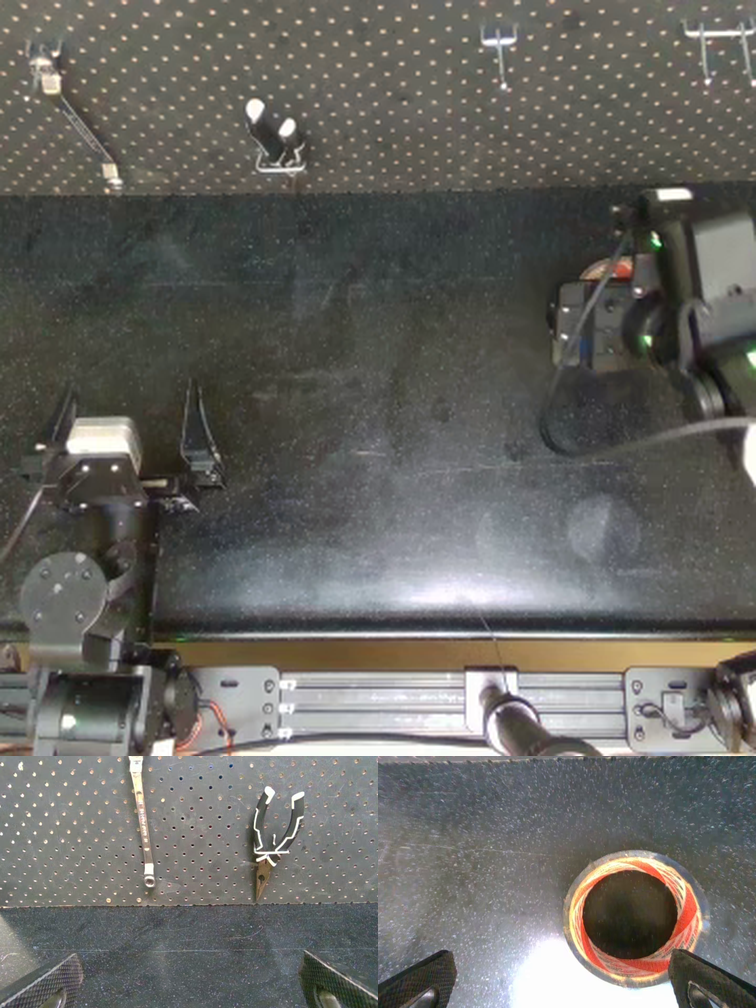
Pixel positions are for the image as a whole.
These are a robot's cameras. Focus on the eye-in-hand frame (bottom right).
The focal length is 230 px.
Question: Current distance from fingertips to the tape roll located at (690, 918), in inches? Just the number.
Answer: 3.8

